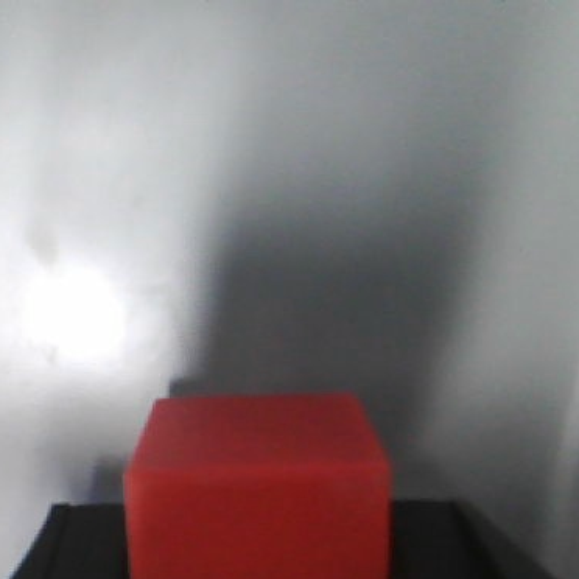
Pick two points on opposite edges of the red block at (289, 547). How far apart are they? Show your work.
Actual size ~ 3.3 cm
Edge pixels: (130, 552), (388, 545)
Apparent size = sqrt((388 - 130)**2 + (552 - 545)**2) = 258 px
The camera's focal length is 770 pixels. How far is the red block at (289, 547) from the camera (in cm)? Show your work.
Distance from the camera = focal length * actual size / apparent size = 770 * 3.3 / 258 = 9.8 cm
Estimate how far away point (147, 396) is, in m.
0.144
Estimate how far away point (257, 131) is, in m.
0.136
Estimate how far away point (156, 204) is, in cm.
13.8
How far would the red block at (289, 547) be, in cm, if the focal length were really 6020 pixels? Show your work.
Distance from the camera = focal length * actual size / apparent size = 6020 * 3.3 / 258 = 77.0 cm
